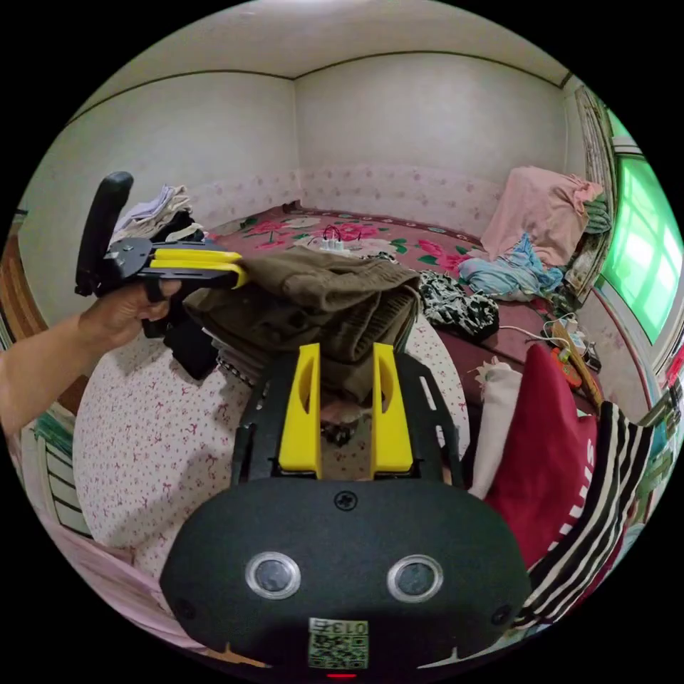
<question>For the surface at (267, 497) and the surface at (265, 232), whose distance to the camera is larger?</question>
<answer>surface at (265, 232)</answer>
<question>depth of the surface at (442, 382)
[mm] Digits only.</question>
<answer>403</answer>
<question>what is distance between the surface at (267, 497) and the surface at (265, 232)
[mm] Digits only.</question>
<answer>1973</answer>
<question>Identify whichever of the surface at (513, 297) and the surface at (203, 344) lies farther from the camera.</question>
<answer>surface at (513, 297)</answer>
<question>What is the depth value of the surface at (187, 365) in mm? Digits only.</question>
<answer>382</answer>
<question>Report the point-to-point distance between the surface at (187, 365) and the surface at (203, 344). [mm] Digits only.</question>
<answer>68</answer>
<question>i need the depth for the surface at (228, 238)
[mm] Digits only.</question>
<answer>1560</answer>
